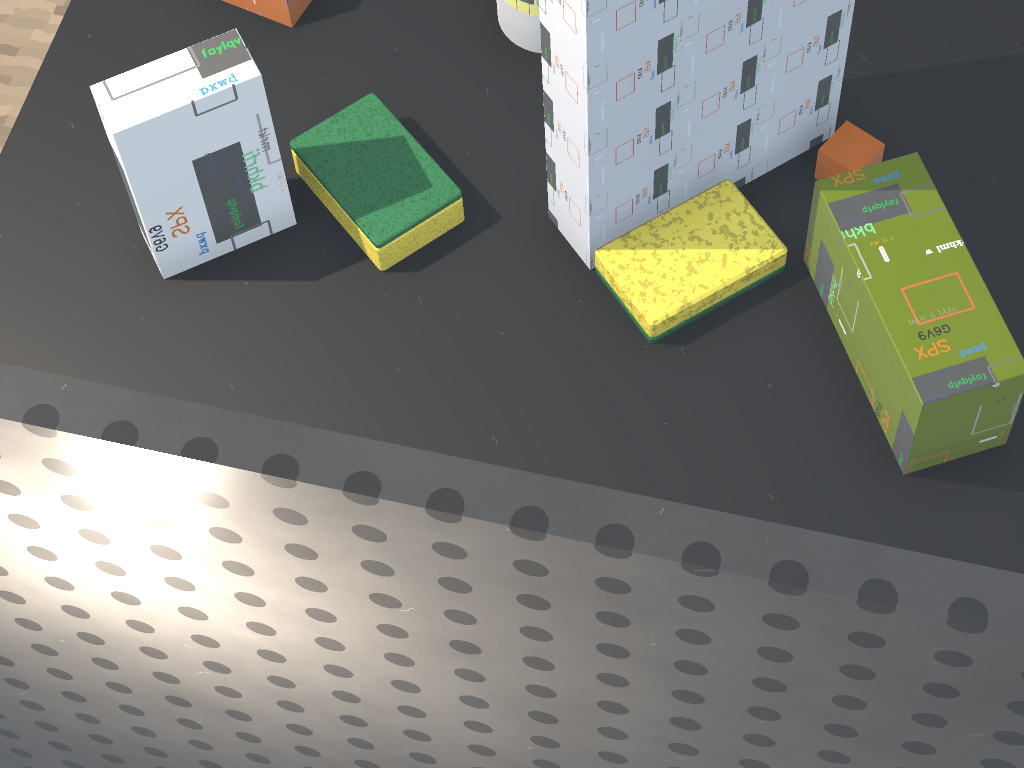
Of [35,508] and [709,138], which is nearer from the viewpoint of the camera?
[35,508]

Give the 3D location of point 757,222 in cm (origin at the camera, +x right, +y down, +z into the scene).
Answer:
(16.1, -10.6, 133.7)

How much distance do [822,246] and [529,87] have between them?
25.8 centimetres

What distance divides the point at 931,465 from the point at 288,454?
69.6 cm

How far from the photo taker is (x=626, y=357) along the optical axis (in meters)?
1.318

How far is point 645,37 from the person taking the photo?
1.177 metres

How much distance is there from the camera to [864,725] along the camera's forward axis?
0.710 metres

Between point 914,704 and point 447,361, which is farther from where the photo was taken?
point 447,361

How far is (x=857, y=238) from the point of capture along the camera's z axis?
1.249 m

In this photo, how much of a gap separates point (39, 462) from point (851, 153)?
785 mm

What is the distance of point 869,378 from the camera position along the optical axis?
127.9 cm

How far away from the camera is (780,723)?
72.8 centimetres

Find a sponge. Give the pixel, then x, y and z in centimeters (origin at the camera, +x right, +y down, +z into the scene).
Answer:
(690, 260), at (11.6, -8.0, 132.4)

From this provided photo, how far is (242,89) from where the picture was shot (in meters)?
1.244

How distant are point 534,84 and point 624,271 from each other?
0.607 feet

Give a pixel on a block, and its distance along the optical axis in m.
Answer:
(847, 152), 1.353 m

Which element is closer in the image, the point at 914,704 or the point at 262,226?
the point at 914,704

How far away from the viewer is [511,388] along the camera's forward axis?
131.0cm

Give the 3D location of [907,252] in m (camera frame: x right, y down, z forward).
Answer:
(0.241, -0.080, 1.242)
